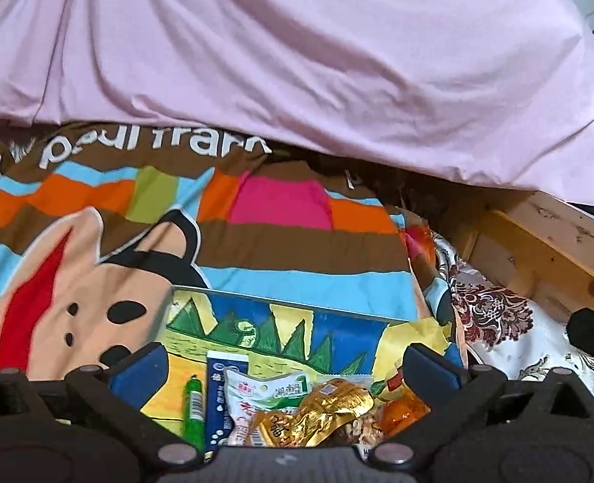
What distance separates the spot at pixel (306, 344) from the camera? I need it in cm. I'd say 41.8 centimeters.
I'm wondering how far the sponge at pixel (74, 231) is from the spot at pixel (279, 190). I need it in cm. I can't tell, because I don't see any sponge.
